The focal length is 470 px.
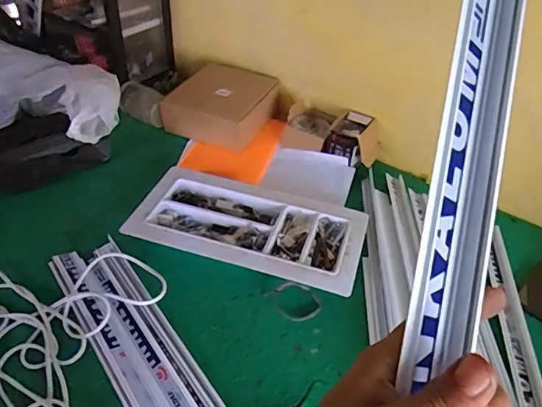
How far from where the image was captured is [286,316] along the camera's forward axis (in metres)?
0.907

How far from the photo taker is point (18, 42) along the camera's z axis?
1.206m

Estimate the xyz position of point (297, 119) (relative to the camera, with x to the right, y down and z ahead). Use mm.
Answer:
(72, -234, 1313)

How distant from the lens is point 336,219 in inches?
42.42

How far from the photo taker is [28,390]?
76.5cm

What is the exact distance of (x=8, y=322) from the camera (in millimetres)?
847

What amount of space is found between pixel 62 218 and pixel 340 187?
650mm

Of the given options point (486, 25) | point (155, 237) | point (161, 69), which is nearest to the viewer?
point (486, 25)

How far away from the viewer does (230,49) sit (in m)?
1.528

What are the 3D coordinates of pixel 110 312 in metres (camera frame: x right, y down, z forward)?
(-0.290, 0.197, 0.858)

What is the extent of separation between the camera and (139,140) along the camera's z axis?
1277 millimetres

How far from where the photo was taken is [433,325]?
0.271 meters

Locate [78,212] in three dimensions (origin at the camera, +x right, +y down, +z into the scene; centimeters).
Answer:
(-42.1, 2.0, 103.5)

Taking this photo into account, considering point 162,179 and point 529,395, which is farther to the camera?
point 162,179

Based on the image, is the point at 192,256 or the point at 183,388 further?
the point at 192,256

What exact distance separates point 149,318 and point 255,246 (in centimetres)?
26.2

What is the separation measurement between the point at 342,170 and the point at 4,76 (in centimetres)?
81.9

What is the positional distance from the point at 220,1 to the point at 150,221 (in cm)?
79.4

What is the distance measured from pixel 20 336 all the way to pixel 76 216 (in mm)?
287

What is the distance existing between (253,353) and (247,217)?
1.052 feet

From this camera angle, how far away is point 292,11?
1.373 meters

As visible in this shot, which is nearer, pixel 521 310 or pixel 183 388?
pixel 183 388

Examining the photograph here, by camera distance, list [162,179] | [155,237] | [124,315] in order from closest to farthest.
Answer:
[124,315], [155,237], [162,179]
